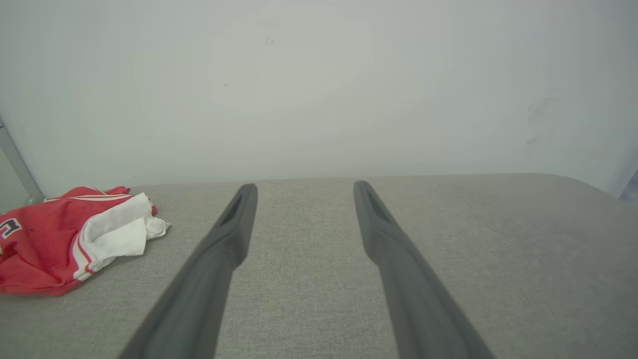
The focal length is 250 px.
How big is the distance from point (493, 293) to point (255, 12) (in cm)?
60.8

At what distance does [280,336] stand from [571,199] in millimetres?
555

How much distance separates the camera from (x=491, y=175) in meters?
0.51

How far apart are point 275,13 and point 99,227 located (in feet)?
1.60

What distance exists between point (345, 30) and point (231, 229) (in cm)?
56.4

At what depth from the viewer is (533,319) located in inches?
8.79

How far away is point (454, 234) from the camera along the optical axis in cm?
33.0

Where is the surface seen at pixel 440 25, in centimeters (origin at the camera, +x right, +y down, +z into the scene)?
(27.9, -33.3, 54.0)

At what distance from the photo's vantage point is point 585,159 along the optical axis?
750 millimetres

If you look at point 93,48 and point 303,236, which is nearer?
point 303,236

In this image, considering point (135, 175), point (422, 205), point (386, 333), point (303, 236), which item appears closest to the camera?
point (386, 333)

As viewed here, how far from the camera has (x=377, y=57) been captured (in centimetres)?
55.6

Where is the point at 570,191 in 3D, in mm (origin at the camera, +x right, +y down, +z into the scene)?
(500, 39, 455)

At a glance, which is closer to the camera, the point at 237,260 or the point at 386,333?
the point at 237,260

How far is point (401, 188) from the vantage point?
1.451 ft

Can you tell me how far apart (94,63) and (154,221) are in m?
0.44

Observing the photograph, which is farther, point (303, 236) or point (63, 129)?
point (63, 129)

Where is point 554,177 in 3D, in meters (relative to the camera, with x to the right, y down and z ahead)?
(0.526, 0.013, 0.518)

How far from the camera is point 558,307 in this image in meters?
0.23

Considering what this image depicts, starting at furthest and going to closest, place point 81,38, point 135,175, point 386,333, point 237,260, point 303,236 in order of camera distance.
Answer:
point 135,175 > point 81,38 > point 303,236 > point 386,333 > point 237,260

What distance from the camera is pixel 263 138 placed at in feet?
2.01

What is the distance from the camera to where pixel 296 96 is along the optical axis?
57.7 cm

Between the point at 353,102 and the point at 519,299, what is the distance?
48.1 centimetres
